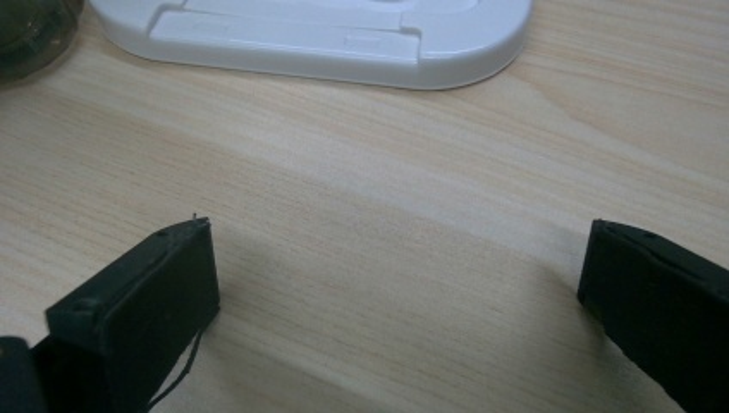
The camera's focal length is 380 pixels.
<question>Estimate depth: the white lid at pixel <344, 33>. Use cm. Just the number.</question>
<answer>13</answer>
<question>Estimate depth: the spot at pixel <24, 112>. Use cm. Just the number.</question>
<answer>13</answer>
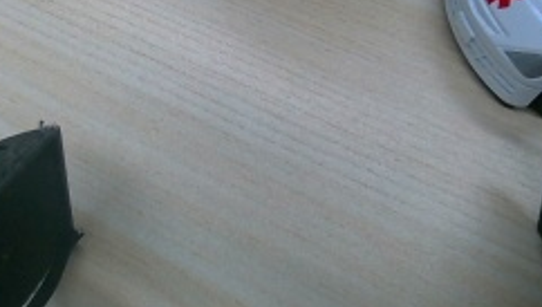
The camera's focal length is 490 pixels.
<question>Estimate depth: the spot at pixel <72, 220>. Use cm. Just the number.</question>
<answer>10</answer>
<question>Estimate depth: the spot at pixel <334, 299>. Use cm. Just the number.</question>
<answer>10</answer>
